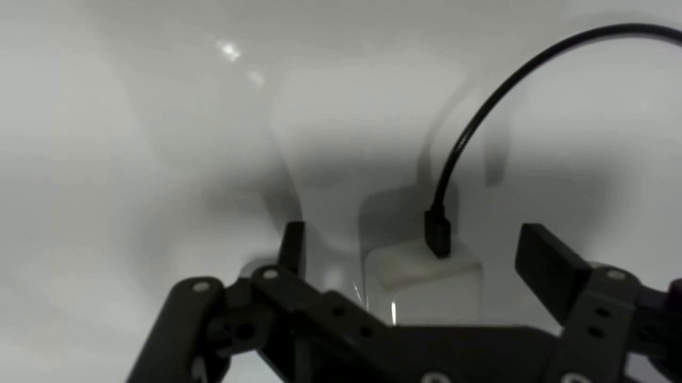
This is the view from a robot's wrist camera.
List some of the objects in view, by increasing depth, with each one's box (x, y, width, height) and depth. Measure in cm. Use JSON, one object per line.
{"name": "white plastic charger", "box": [364, 238, 119, 86], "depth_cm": 15.1}
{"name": "black cable", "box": [425, 23, 257, 234], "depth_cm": 15.7}

